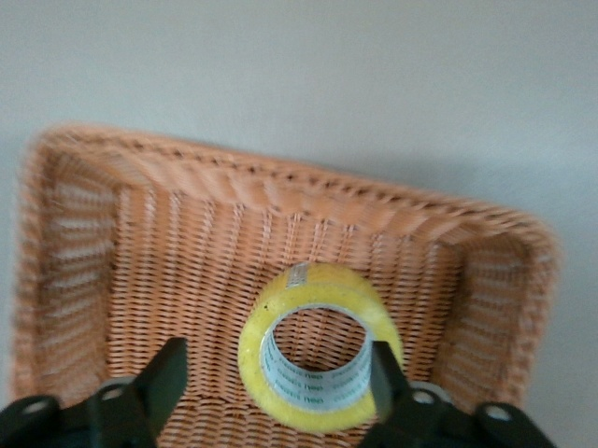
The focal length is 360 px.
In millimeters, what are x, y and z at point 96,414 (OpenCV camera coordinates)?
(-58, 53, 101)

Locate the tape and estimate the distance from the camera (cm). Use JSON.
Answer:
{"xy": [321, 283], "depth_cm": 24.1}

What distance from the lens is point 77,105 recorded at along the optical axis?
0.910ft

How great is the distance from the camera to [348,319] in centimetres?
30.0

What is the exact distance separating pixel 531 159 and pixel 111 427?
313mm

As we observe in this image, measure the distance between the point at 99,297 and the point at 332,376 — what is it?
19.8 centimetres

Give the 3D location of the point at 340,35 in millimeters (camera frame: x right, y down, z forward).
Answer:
(29, -143, 267)

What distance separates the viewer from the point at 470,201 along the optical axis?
0.227m

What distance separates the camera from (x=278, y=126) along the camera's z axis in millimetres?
278

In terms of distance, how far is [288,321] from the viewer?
0.991ft

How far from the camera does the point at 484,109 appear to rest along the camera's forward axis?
27.4 centimetres

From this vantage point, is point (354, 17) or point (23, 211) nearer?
point (23, 211)

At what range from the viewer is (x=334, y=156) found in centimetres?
28.1

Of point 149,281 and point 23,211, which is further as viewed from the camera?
point 149,281

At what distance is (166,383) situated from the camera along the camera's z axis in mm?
131

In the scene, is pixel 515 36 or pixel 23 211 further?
pixel 515 36

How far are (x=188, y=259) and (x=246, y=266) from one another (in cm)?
4.7

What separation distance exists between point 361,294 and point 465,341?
0.339 feet
